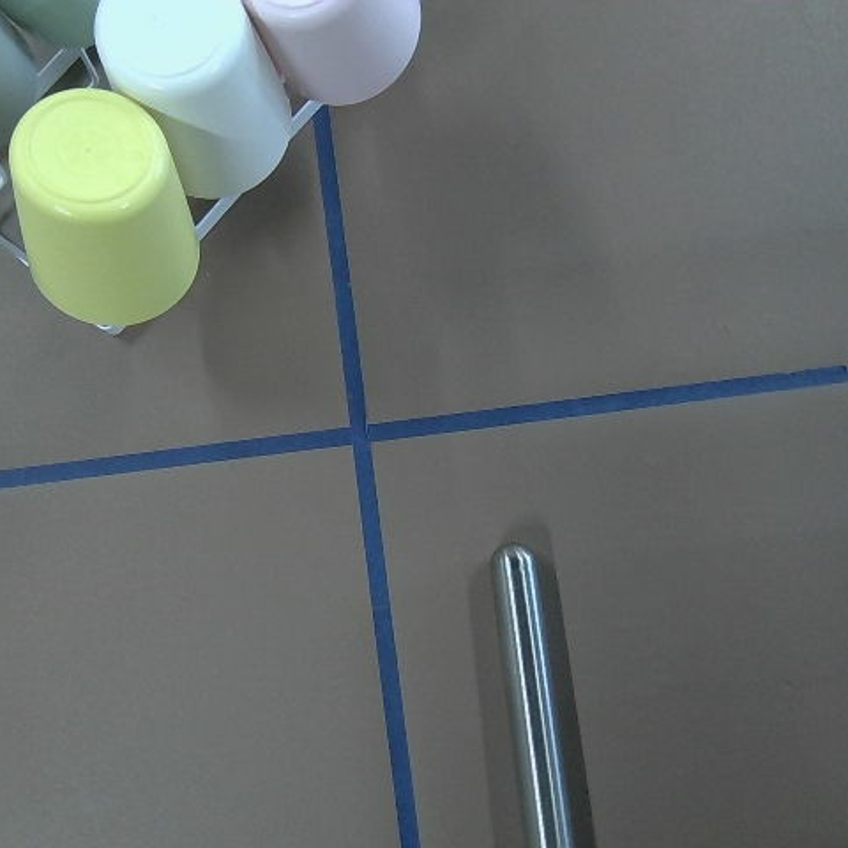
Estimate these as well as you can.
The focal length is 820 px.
How much is the width of the cup @ <110, 242>? A rough figure will do. 6 centimeters
Check the length of the cup @ <110, 242>. A rough figure will do. 10 centimeters
